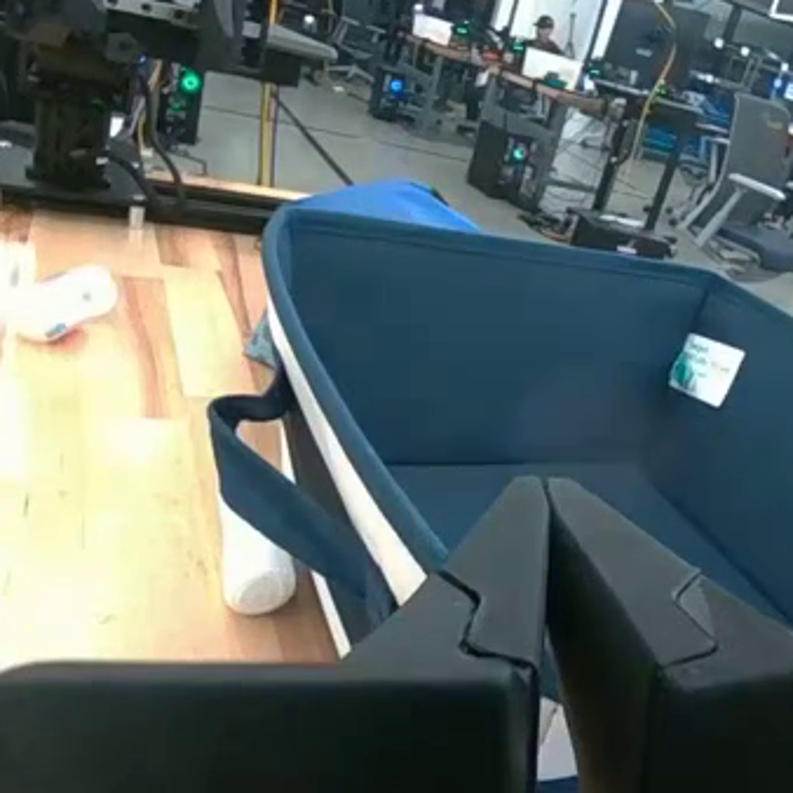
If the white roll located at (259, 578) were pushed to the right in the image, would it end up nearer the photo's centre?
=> Yes.
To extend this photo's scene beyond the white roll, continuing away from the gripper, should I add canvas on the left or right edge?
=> Left.
